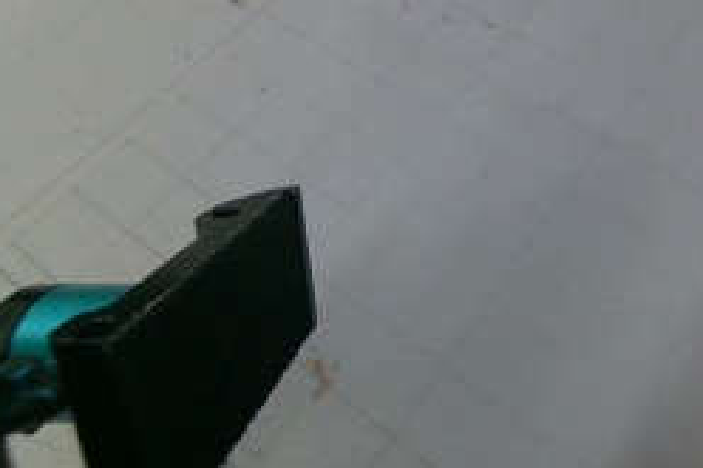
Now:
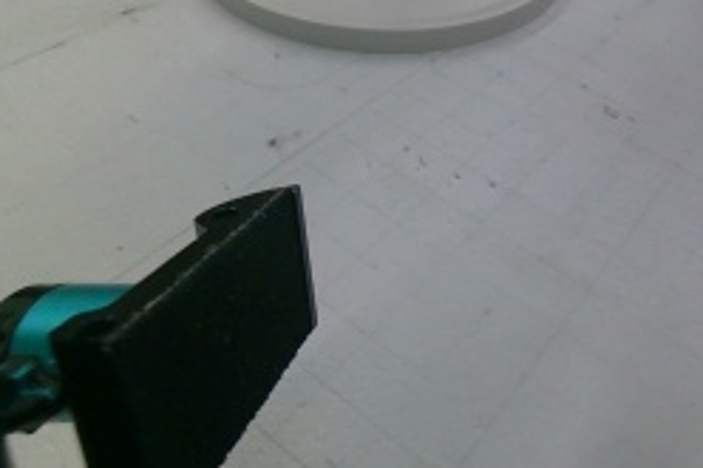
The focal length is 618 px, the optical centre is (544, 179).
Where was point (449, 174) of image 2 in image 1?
[438, 17]
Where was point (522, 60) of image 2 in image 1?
out of view
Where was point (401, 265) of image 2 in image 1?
[384, 127]
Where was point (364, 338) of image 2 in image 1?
[345, 213]
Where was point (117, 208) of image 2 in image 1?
[72, 88]
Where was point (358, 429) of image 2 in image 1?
[342, 312]
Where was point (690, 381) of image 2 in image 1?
out of view
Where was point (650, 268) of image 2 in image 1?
[679, 110]
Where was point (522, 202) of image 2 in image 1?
[525, 43]
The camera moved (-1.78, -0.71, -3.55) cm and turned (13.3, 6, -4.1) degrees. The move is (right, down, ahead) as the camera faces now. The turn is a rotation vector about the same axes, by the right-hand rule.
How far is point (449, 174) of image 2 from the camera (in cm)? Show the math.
Match in image 1: (438, 17)
Lens distortion: small
With the camera's turn undone = (438, 17) rotated by (-13.3, -6, 4.1) degrees = (381, 153)
Shift in x = 381 - 449 = -68 px
Pixels from centre = 381 - 544 = -163 px
Depth = (focal length * move right - pixels from centre * move ahead) / shift = (618 * (-1.78) - (-163) * (-3.55)) / (-68) = (-1100.04 - 578.65) / (-68) = -1678.69 / (-68) = 24.7 cm
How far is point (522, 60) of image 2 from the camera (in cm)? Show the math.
Match in image 1: out of view, so can't triangulate
Depth: about 30.7 cm
